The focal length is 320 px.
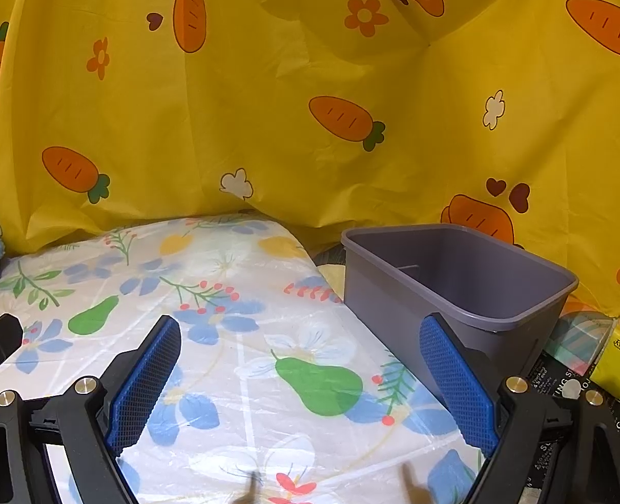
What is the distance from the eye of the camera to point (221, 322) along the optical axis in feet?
1.11

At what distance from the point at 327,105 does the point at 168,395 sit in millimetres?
552

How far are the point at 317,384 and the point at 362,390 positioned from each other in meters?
0.04

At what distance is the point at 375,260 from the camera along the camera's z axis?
0.29m

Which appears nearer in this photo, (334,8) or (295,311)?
(295,311)

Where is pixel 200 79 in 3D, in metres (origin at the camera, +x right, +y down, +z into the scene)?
(-0.170, -0.267, 0.418)

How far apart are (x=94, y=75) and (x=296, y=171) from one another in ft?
1.49

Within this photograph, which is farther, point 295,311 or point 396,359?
point 295,311

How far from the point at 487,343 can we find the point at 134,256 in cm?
51.1

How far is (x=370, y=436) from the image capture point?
0.683 ft

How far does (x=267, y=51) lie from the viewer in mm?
511

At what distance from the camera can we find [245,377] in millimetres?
267

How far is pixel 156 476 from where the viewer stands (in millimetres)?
165

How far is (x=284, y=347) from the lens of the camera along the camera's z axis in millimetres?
303

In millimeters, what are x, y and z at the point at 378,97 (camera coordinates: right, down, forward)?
(140, -308, 573)

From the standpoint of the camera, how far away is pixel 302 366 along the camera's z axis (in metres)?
0.28

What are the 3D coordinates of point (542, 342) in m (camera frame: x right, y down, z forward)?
(0.266, 0.107, 0.280)

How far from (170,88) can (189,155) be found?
0.12 meters

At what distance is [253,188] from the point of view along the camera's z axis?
1.798 feet

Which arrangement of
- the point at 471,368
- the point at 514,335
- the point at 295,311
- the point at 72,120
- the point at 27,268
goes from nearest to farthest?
the point at 471,368 → the point at 514,335 → the point at 295,311 → the point at 27,268 → the point at 72,120

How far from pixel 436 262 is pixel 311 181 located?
0.968ft

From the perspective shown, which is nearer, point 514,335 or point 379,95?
point 514,335

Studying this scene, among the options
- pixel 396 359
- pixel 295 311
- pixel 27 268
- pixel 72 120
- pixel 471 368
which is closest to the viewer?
pixel 471 368
